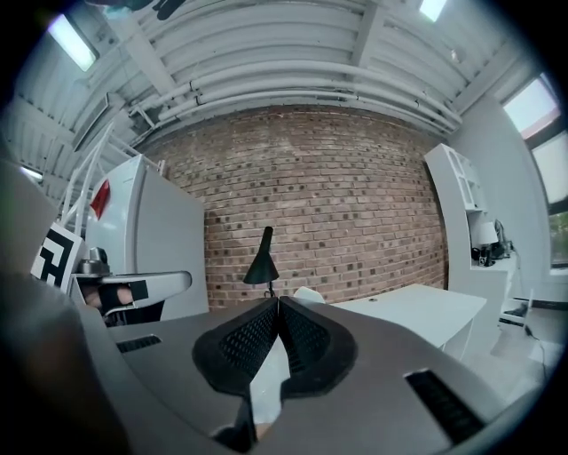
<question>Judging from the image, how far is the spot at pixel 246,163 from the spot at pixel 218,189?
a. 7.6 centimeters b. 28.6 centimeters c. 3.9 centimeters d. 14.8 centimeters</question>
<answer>b</answer>
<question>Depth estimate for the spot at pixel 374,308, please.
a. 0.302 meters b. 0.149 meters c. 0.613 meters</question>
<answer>c</answer>
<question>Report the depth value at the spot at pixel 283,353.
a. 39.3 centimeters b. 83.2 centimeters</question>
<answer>a</answer>
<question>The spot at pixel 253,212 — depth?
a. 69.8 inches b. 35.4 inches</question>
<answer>b</answer>
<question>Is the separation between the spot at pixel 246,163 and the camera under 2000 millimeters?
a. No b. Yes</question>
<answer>b</answer>
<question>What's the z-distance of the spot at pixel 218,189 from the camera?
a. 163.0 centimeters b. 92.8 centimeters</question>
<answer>b</answer>
